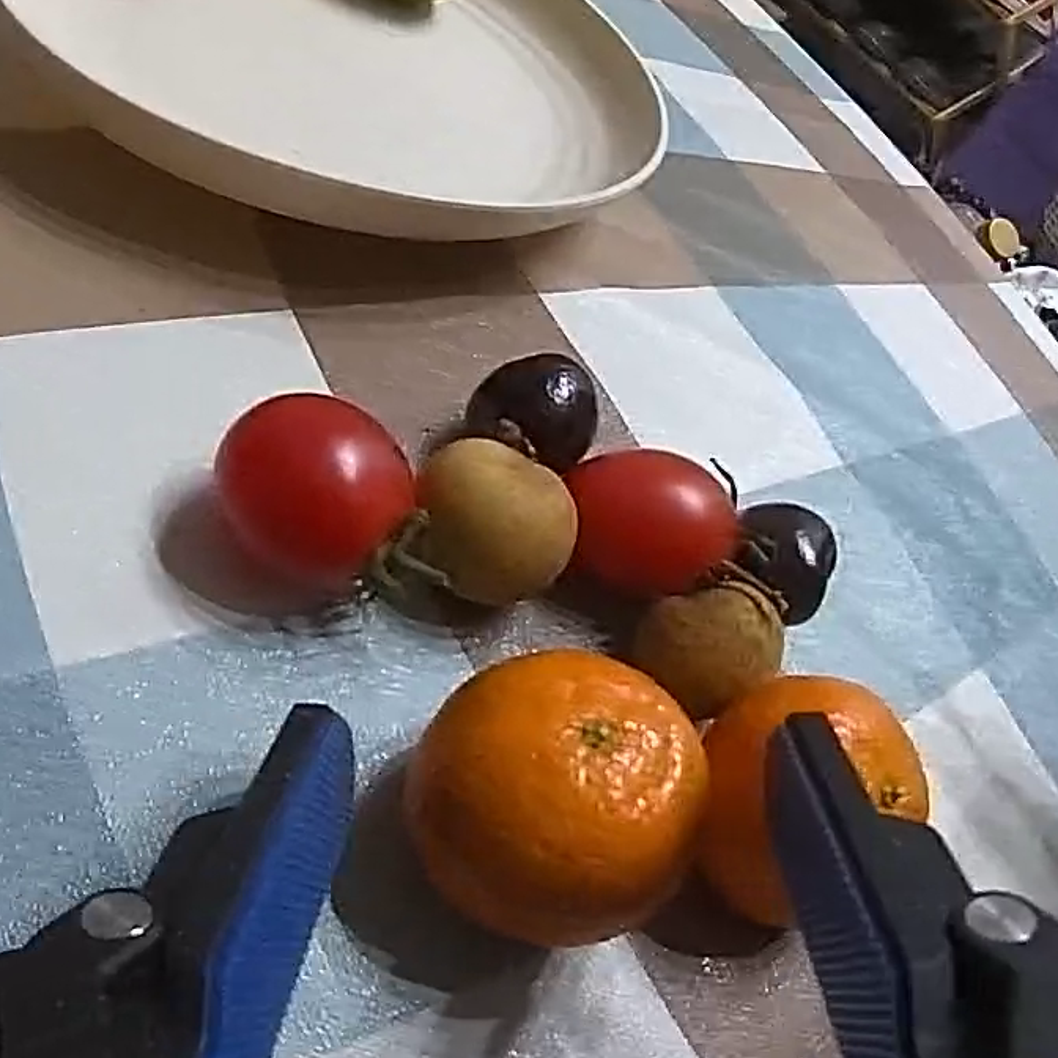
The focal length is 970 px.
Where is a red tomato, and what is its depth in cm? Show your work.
Pixel: (315, 480)
Endpoints: (236, 422), (380, 542)
Size in pixels = sqrt((380 - 236)^2 + (542 - 422)^2) = 187 px
Physical size: about 3.3 cm
Distance from the camera = focal length * physical size / size in pixels = 970 * 3.3 / 187 = 17.1 cm
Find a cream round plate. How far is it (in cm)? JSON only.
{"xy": [490, 110], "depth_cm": 31.7}
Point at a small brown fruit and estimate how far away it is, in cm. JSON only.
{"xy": [709, 644], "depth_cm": 18.6}
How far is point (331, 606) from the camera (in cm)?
18.1
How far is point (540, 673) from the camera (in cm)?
15.1
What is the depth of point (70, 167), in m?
0.215
